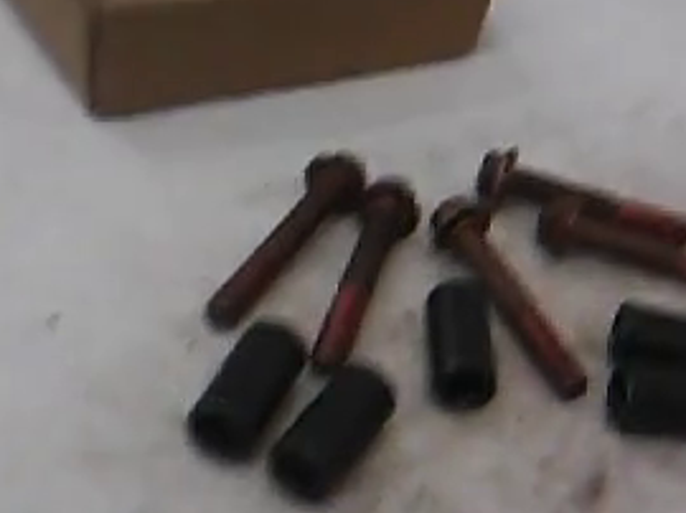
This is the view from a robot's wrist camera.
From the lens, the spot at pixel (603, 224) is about 38.9 cm away.
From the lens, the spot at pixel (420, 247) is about 38.5 cm away.
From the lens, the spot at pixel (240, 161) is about 40.5 cm away.
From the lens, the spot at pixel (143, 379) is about 32.7 cm away.
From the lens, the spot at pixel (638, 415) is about 32.7 cm away.
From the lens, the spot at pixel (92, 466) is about 30.4 cm away.
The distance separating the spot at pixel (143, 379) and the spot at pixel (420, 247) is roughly 10.0 cm.
